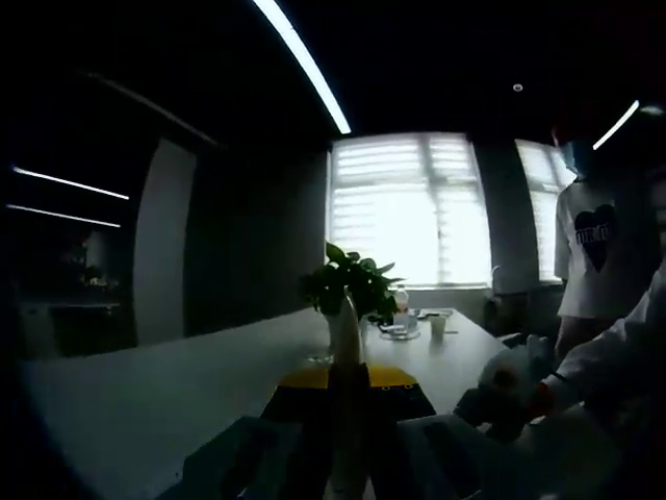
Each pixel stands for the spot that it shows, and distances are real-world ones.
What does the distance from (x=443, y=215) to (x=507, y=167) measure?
3.677 ft

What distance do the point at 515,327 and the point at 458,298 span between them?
69.1 cm

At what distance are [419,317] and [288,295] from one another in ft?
4.186

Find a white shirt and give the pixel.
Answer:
(593, 260)

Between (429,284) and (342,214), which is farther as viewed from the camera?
(342,214)

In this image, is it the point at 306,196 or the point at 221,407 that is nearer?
the point at 221,407

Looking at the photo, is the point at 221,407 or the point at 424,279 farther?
the point at 424,279

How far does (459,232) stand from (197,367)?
7.838 ft

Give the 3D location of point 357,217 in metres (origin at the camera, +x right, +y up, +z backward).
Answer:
(0.166, 0.505, -2.423)

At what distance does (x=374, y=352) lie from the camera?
27.73 inches

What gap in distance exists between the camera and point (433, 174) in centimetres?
222.1

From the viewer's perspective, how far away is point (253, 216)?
2074 mm

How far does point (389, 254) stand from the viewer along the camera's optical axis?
2.288 metres

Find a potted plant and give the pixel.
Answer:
(349, 281)

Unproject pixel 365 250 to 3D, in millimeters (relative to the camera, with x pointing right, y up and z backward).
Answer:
(250, 130, -2364)

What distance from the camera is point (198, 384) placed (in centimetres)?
37.3

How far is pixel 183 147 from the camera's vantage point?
197.2 centimetres

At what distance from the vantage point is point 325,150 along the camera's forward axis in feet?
8.141

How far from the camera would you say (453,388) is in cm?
39.9
